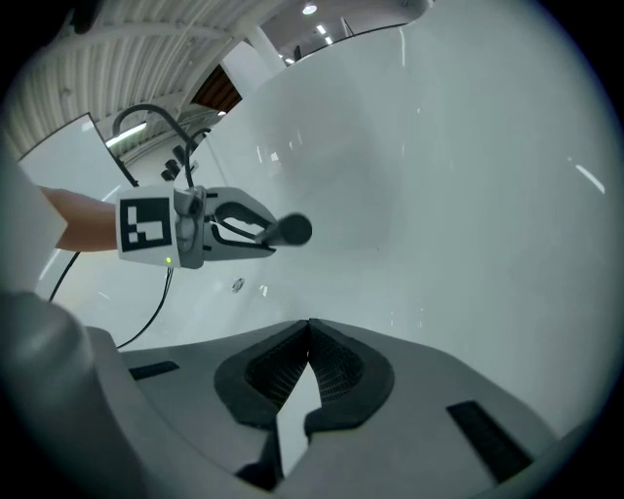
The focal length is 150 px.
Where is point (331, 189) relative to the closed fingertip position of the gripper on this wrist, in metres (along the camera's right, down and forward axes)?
(0.062, -0.193, 0.241)

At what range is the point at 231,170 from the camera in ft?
1.267

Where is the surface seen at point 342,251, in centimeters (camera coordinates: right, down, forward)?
(9.6, 1.6, 42.3)

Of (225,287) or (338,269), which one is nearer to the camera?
(338,269)

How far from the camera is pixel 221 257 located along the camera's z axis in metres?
0.181

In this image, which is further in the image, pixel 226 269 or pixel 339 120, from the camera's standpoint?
pixel 226 269

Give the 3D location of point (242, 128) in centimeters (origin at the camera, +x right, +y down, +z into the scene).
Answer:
(-17.2, -30.2, 29.8)

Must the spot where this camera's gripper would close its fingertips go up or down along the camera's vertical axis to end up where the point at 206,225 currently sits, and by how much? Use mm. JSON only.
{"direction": "up", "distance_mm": 80}

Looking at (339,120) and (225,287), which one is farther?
(225,287)

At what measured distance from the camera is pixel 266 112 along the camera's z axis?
0.868ft

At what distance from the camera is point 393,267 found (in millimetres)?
355

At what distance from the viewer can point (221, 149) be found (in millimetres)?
349

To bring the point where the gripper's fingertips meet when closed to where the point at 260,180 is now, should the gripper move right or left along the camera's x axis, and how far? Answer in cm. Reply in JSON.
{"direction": "left", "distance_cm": 13.1}

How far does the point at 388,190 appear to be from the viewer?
0.297 m

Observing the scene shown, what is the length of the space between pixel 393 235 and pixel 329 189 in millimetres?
198

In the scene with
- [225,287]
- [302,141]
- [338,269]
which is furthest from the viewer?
[225,287]

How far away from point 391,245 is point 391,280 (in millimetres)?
93

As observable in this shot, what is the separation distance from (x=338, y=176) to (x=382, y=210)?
13.0 centimetres

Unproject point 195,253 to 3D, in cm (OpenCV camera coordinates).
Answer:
(-14.7, 1.0, 16.3)

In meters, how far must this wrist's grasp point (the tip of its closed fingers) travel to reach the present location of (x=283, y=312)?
0.403

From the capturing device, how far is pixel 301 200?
39.0cm

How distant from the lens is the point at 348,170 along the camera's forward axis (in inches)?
12.05

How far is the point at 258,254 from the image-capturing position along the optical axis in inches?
8.09

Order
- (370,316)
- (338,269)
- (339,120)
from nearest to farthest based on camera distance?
(339,120), (370,316), (338,269)

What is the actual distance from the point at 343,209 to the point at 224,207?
0.904 ft

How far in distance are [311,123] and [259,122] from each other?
129mm

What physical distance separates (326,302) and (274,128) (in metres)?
0.482
